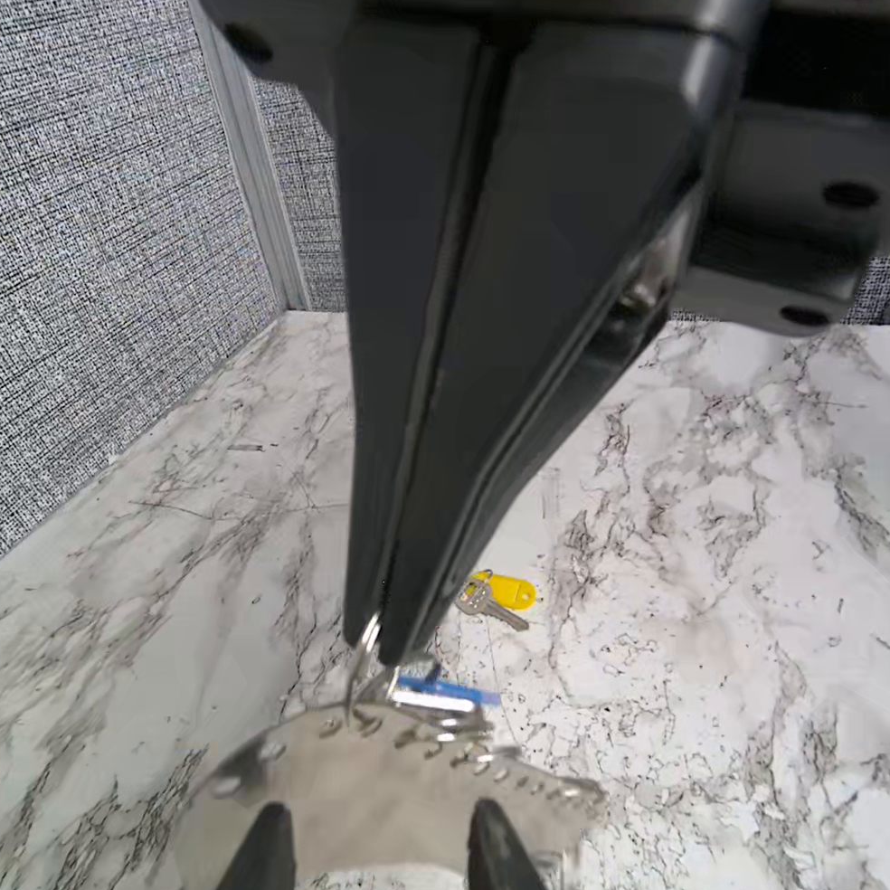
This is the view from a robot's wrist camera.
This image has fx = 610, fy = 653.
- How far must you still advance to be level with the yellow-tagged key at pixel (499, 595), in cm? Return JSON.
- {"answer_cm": 27.9}
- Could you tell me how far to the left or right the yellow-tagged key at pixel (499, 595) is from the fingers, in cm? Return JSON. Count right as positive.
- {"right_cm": 9.0}
